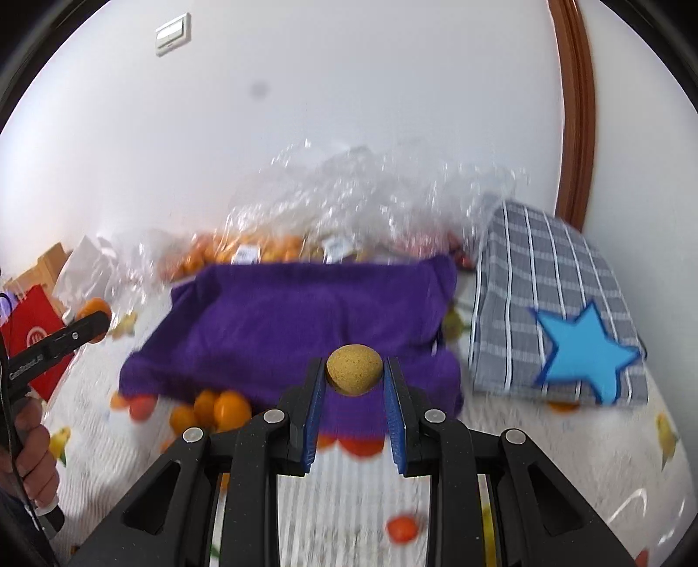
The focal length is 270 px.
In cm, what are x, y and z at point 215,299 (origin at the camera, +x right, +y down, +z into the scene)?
(-20.4, 0.5, 36.0)

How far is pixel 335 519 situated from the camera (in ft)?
0.472

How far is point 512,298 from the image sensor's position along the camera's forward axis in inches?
11.08

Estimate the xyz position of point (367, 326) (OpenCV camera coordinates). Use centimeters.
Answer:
(1.5, 3.3, 30.1)

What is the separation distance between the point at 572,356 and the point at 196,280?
19.05 inches

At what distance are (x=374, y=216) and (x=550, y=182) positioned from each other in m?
0.416

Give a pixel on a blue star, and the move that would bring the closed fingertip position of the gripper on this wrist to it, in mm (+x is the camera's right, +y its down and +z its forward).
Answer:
[563, 323], offset (242, -5, 113)

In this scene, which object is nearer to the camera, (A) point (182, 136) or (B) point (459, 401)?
(B) point (459, 401)

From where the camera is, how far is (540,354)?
0.219m

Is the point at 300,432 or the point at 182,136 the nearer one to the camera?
the point at 300,432

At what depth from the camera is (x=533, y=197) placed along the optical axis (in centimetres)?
45.6

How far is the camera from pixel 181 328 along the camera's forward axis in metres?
0.299

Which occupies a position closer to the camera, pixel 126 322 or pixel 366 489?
pixel 366 489

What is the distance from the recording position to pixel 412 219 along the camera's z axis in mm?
376

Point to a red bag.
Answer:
[37, 336]

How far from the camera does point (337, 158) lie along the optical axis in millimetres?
427

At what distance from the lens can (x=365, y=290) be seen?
347 millimetres

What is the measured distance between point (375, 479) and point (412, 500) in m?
0.034

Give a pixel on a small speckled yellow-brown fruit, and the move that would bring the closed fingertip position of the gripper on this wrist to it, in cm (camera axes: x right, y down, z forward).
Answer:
[354,369], offset (-0.1, -0.5, -1.7)

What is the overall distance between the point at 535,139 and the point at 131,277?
2.680 feet
